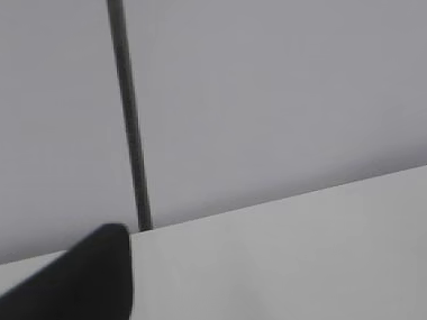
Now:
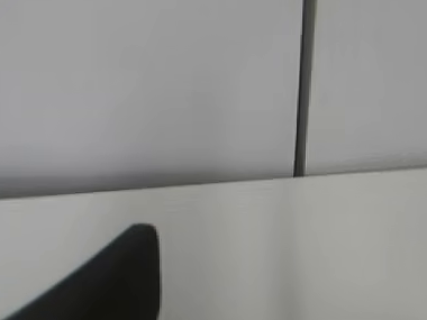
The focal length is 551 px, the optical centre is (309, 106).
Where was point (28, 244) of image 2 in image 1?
out of view
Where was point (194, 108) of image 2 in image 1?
out of view
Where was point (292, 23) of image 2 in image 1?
[100, 19]
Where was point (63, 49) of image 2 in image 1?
out of view
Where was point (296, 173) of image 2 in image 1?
[142, 228]
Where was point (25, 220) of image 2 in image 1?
out of view
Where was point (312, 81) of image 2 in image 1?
[139, 94]
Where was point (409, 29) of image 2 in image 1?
[235, 21]
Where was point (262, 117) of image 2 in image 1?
[86, 150]
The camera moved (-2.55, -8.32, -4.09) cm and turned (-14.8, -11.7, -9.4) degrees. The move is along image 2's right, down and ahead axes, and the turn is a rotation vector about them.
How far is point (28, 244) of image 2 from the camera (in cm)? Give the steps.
In image 1: out of view, so can't triangulate
Estimated depth: about 37.0 cm
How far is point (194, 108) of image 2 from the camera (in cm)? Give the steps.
In image 1: out of view, so can't triangulate
Estimated depth: about 36.5 cm
